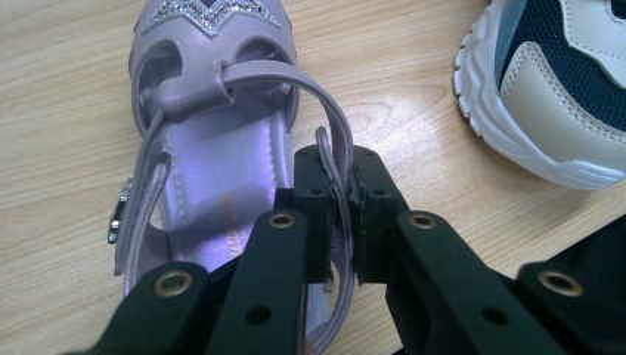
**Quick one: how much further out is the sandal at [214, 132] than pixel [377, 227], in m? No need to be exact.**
0.05

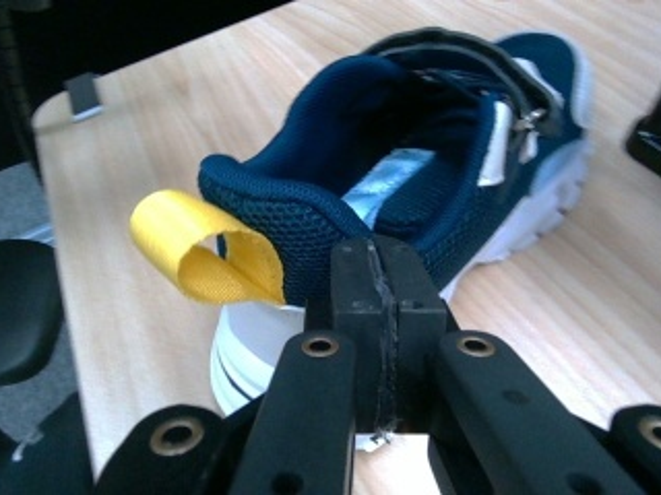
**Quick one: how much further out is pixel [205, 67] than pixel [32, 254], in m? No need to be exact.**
0.06

